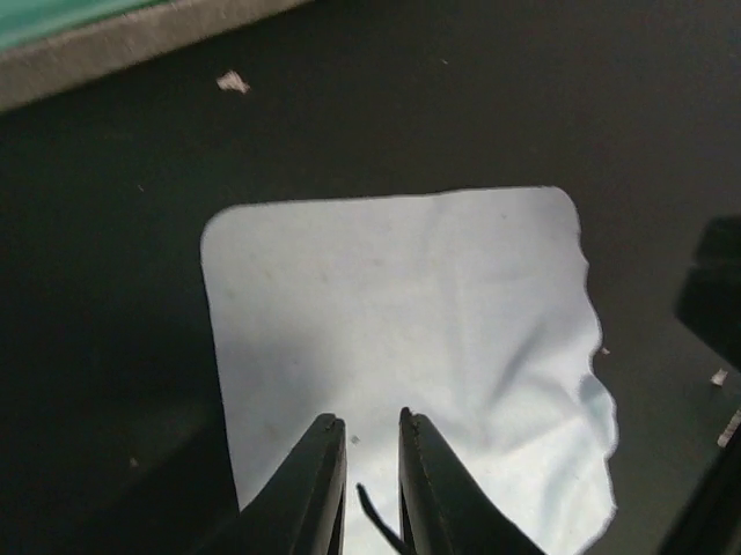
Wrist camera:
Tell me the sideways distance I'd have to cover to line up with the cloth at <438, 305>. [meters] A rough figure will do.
Right by 0.02 meters.

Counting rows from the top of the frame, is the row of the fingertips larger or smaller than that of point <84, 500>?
Smaller.

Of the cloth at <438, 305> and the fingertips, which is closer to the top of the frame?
The cloth at <438, 305>.

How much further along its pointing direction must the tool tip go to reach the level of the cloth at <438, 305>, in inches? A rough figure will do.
2 inches.

